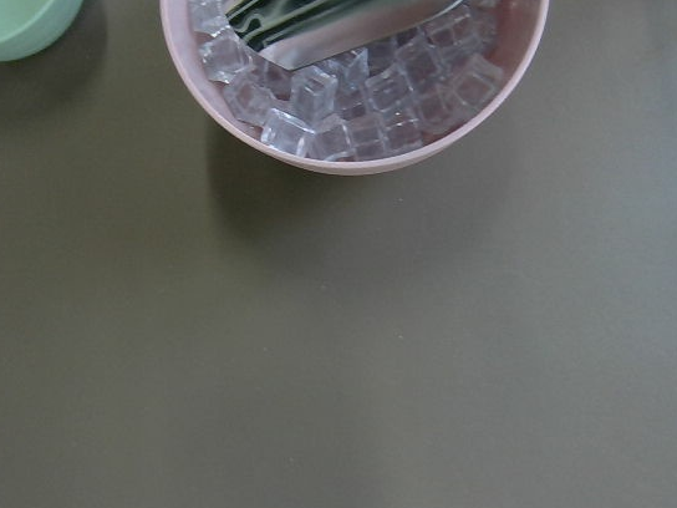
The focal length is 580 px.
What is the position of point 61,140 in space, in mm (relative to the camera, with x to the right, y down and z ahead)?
(-190, -78, 390)

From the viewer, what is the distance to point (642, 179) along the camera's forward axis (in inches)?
14.45

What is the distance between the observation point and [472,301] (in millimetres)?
362

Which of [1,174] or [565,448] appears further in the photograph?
[1,174]

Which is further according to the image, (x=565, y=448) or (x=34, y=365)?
(x=34, y=365)

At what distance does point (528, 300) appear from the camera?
1.181ft

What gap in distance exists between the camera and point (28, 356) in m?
0.371

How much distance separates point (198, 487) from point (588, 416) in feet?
0.791

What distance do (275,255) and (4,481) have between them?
0.737ft

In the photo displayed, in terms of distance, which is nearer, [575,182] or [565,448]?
[565,448]

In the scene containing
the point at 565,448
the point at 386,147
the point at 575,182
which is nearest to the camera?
the point at 386,147

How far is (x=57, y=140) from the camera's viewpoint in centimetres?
39.1

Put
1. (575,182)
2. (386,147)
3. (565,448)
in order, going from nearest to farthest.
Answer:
(386,147) < (565,448) < (575,182)

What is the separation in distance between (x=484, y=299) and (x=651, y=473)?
0.456 ft

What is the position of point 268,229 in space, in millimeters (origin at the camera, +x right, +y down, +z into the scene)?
(-46, -16, 375)

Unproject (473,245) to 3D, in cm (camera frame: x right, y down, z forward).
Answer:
(8.5, -0.5, 36.6)

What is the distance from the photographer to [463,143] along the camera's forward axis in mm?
377

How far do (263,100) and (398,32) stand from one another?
85 millimetres

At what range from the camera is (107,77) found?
39.5 centimetres

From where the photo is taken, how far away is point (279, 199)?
0.377 m

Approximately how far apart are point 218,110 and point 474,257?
0.589 feet

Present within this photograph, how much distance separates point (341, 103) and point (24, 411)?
28.0 centimetres

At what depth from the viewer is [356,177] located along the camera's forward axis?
377mm
